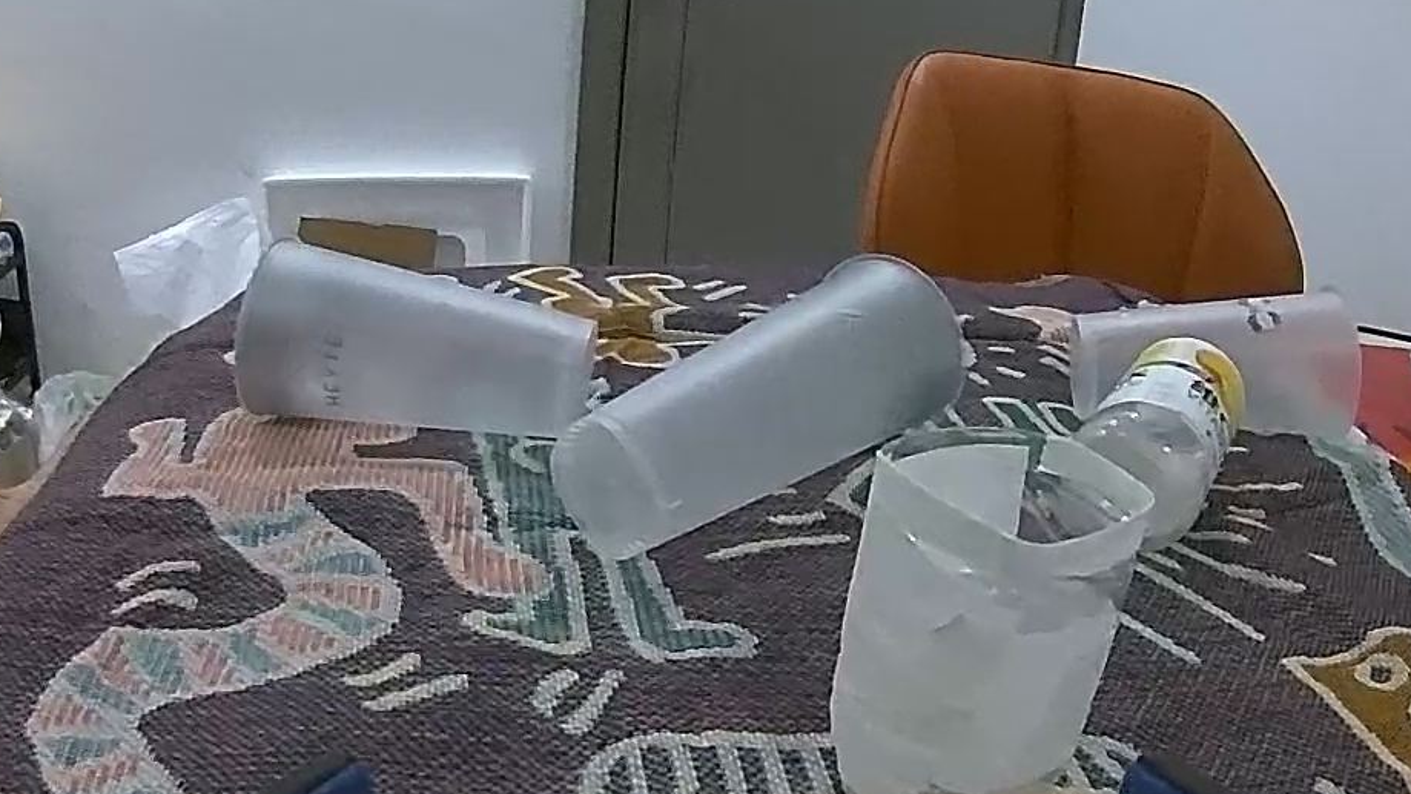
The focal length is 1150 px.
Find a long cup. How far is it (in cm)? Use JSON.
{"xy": [341, 335], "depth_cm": 46.6}
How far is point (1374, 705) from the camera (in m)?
0.366
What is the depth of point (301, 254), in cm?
46.7
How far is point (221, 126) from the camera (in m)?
1.690
